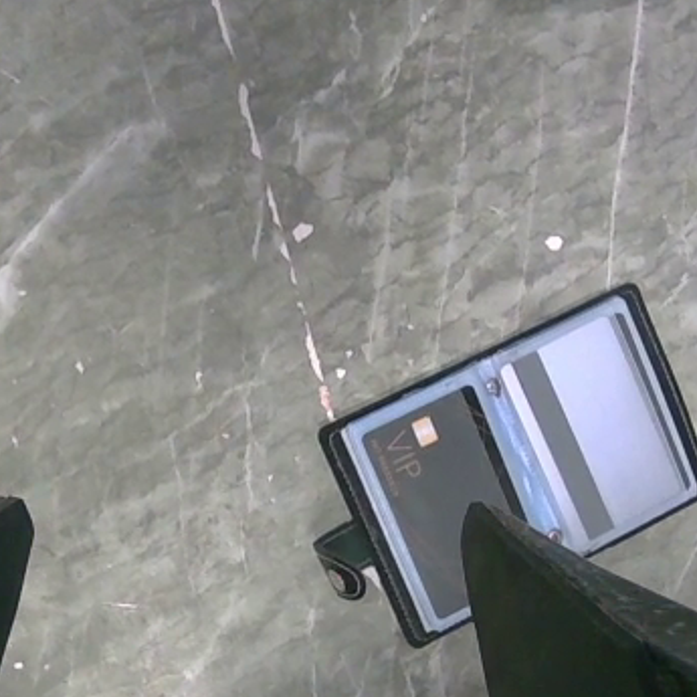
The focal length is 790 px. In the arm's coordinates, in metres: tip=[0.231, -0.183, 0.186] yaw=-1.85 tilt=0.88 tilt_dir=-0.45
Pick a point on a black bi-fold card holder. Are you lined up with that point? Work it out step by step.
Black bi-fold card holder: pixel (556, 427)
Going straight down, the gripper lands at: (201, 467)
Gap right in the image ≈ 0.150 m
Gap up in the image ≈ 0.016 m
Image right, in the arm's axes = (cos(yaw), sin(yaw)) = (cos(-1.85), sin(-1.85)) = (-0.276, -0.961)
Image up, in the arm's axes = (-sin(yaw), cos(yaw)) = (0.961, -0.276)
Move = gap right × image right + gap up × image up = 0.150 × (-0.276, -0.961) + 0.016 × (0.961, -0.276) = (-0.026, -0.149) m
New position = tip + move = (0.231, -0.183) + (-0.026, -0.149) = (0.205, -0.332) m
Length of the move = √((-0.026)² + (-0.149)²) = 0.151 m
Lined up (within 0.02 m)? 0.151 ≥ 0.02, so no
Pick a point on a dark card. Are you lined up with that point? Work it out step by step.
Dark card: pixel (427, 449)
Going straight down, the gripper lands at: (201, 467)
Gap right in the image ≈ 0.093 m
Gap up in the image ≈ 0.007 m
Image right, in the arm's axes = (cos(yaw), sin(yaw)) = (cos(-1.85), sin(-1.85)) = (-0.276, -0.961)
Image up, in the arm's axes = (-sin(yaw), cos(yaw)) = (0.961, -0.276)
Move = gap right × image right + gap up × image up = 0.093 × (-0.276, -0.961) + 0.007 × (0.961, -0.276) = (-0.019, -0.091) m
New position = tip + move = (0.231, -0.183) + (-0.019, -0.091) = (0.212, -0.274) m
Length of the move = √((-0.019)² + (-0.091)²) = 0.093 m
Lined up (within 0.02 m)? 0.093 ≥ 0.02, so no
